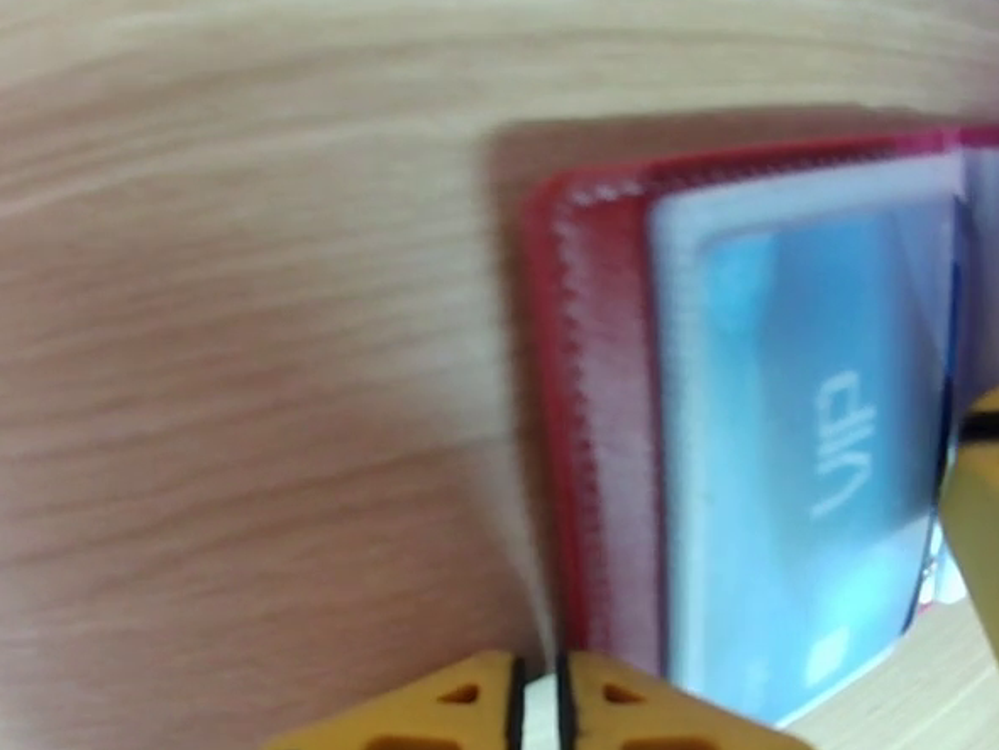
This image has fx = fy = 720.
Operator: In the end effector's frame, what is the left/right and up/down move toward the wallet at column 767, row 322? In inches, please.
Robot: right by 1.0 inches / up by 1.9 inches
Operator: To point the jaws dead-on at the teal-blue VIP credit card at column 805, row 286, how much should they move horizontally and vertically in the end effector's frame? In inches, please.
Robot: right by 1.2 inches / up by 2.0 inches
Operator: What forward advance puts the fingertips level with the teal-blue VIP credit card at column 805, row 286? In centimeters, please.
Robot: about 1.6 centimeters
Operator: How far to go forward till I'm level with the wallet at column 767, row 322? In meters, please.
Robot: about 0.013 meters
